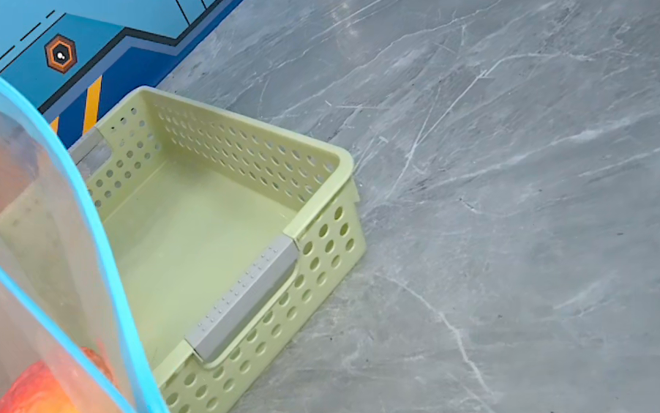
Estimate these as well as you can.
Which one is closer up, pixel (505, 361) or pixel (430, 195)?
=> Pixel (505, 361)
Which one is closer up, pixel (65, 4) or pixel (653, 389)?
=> Pixel (653, 389)
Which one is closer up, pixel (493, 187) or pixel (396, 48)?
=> Pixel (493, 187)
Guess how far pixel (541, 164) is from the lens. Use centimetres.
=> 38.3 cm
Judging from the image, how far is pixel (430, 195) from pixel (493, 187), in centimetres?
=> 3.8 cm
